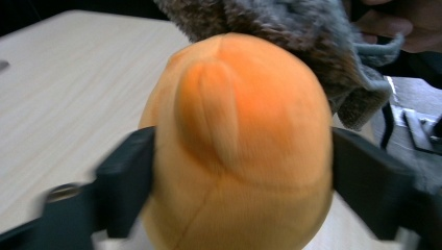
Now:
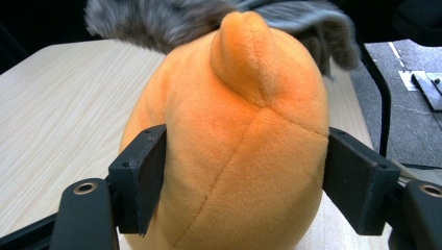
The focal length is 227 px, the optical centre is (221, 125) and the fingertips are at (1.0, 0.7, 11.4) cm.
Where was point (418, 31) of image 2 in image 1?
[432, 74]
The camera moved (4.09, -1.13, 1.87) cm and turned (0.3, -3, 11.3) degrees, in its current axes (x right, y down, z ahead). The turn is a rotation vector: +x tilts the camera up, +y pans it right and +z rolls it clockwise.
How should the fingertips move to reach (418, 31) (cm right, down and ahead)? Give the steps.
Match in image 1: (432, 74)
Lens distortion: small
Without the rotation = (432, 74) rotated by (-0.3, 3, -11.3) degrees = (440, 29)
Parallax in x = 440 - 418 = 22 px
Pixels from centre = 440 - 221 = 219 px
Depth = (focal length · move right - pixels from centre · move ahead) / parallax = (227 · 4.09 - 219 · 1.87) / 22 = (928.43 - 409.53) / 22 = 518.9 / 22 = 23.6 cm
Right of the camera ≈ 20.7 cm
Down from the camera ≈ -9.8 cm
Offset = (right, down, depth) - fingertips = (20.7, -9.8, 23.6) - (1.0, 0.7, 11.4) = (19.7, -10.5, 12.2) cm
Would closing now pinch that exact spot? no
